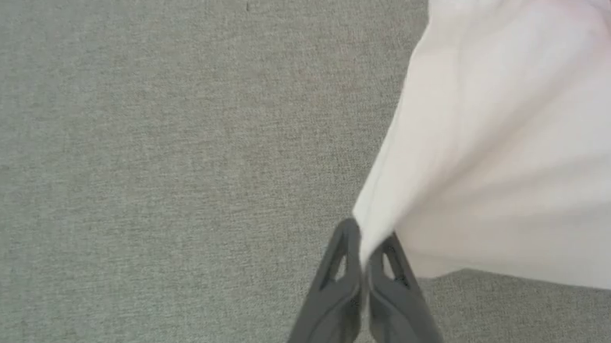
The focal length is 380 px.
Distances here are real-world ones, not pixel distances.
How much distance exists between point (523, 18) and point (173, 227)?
0.606 ft

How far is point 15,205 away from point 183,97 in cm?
9.6

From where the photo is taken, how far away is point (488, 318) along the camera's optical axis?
0.529 feet

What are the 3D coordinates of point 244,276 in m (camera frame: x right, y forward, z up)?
(-0.028, 0.180, -0.049)

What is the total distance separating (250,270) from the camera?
0.180 m

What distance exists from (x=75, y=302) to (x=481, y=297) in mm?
186

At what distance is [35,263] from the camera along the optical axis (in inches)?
7.71

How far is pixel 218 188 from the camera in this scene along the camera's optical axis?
7.65 inches

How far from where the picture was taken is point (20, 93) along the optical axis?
0.234 m

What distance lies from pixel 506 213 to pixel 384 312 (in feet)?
0.257

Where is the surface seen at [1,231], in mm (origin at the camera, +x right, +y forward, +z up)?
(-144, 205, -29)

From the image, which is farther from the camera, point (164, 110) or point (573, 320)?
point (164, 110)

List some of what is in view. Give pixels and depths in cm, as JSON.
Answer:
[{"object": "sleeves", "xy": [568, 143], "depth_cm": 13.1}]

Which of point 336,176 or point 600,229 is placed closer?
point 600,229

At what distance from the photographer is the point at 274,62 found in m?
0.215

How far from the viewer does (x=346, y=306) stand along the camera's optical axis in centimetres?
7.5

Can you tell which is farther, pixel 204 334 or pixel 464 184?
pixel 204 334

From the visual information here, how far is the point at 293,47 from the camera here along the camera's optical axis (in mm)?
217
